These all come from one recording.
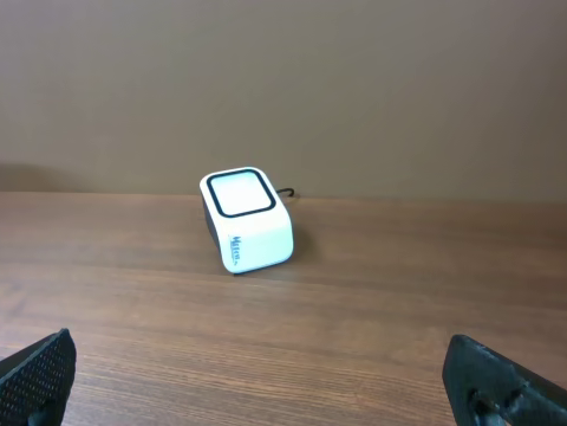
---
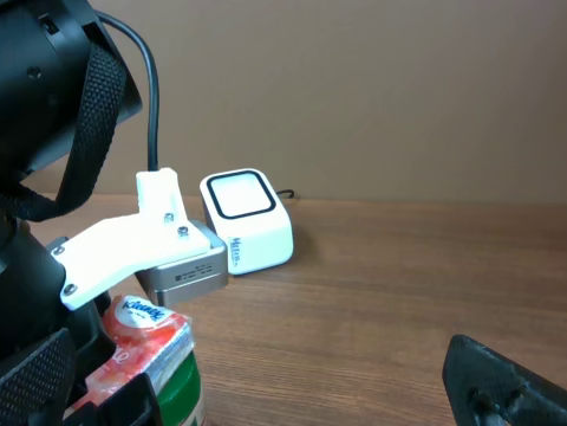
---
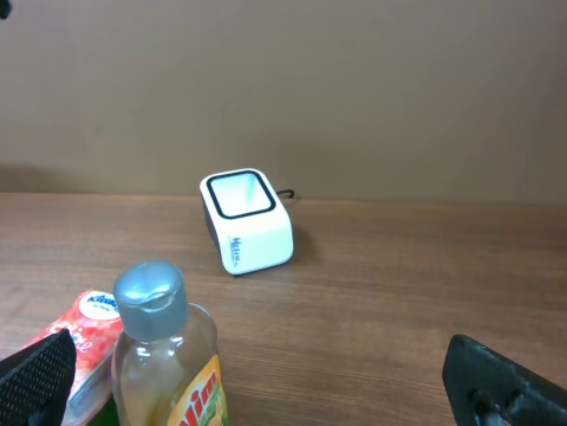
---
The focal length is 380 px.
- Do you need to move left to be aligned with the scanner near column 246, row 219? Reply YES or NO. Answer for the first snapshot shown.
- YES
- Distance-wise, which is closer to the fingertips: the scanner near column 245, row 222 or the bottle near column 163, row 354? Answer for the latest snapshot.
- It would be the bottle.
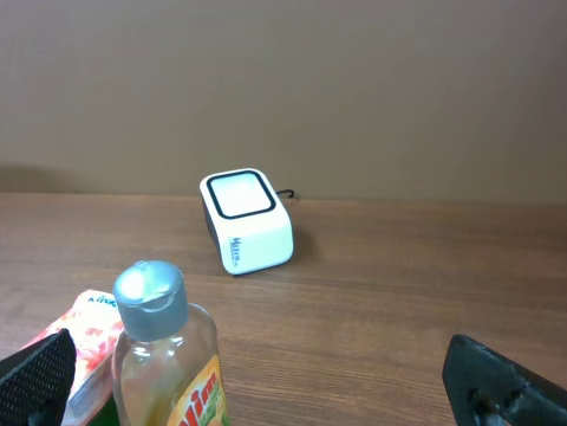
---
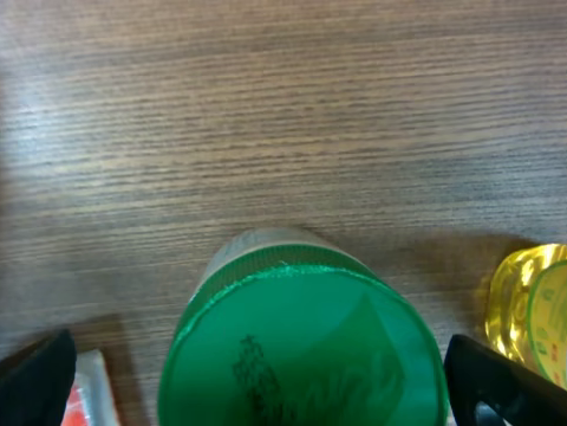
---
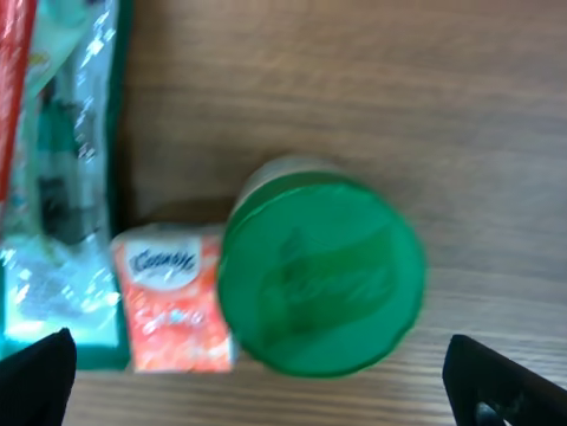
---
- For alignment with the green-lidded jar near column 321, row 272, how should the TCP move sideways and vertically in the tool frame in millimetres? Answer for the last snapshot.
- Shift it 19 millimetres right and 6 millimetres up.
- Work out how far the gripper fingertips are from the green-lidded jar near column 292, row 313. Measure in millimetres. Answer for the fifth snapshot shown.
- About 24 millimetres from the green-lidded jar near column 292, row 313.
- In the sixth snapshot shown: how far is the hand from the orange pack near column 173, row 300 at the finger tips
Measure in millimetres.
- approx 98 millimetres
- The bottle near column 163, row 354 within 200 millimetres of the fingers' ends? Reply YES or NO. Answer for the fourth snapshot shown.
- YES
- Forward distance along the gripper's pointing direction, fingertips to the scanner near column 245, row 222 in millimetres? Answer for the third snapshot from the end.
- Roughly 329 millimetres ahead of the tips.
